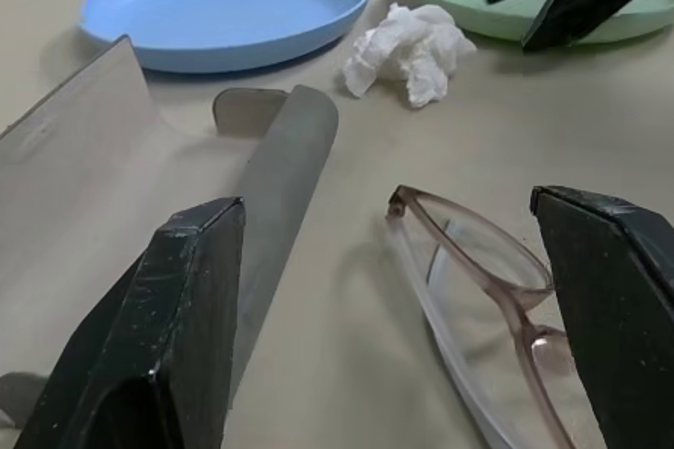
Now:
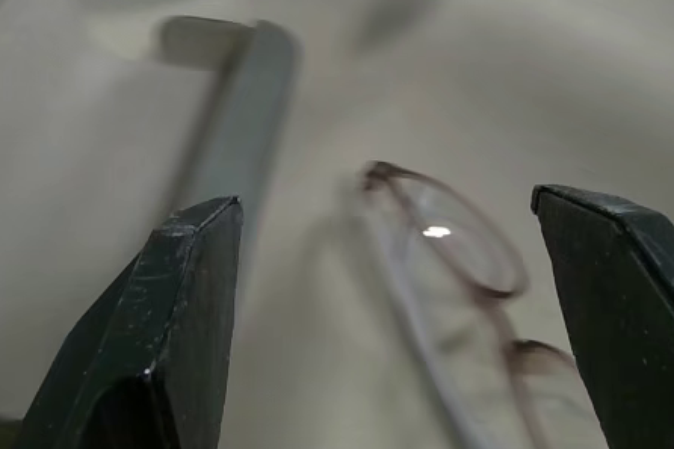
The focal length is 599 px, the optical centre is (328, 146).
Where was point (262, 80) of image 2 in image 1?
[295, 129]
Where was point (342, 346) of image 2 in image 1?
[363, 354]
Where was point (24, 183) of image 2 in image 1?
[91, 226]
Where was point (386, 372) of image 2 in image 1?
[406, 377]
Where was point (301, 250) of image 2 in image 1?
[330, 273]
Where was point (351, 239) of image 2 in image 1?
[379, 264]
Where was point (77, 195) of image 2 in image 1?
[134, 235]
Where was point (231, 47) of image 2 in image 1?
[275, 112]
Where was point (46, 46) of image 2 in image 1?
[118, 117]
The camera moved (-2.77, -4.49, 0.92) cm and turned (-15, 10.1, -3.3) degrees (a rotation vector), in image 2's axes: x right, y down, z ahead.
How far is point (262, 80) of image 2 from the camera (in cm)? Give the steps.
Match in image 1: (295, 129)
Lens distortion: small
With the camera's turn undone = (295, 129) rotated by (15, -10.1, 3.3) degrees = (188, -41)
Disparity in y = -41 - 80 = -121 px
Pixels from centre = -41 - 146 = -187 px
Depth = (focal length × move down - pixels from centre × move ahead) / disparity = (599 × (-4.49) - (-187) × 0.92) / (-121) = (-2689.51 - (-172.04)) / (-121) = -2517.47 / (-121) = 20.8 cm
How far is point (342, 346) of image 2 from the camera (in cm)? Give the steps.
Match in image 1: (363, 354)
Lens distortion: small
With the camera's turn undone = (363, 354) rotated by (15, -10.1, 3.3) degrees = (250, 189)
Disparity in y = 189 - 346 = -157 px
Pixels from centre = 189 - 146 = 43 px
Depth = (focal length × move down - pixels from centre × move ahead) / disparity = (599 × (-4.49) - 43 × 0.92) / (-157) = (-2689.51 - 39.56) / (-157) = -2729.07 / (-157) = 17.4 cm
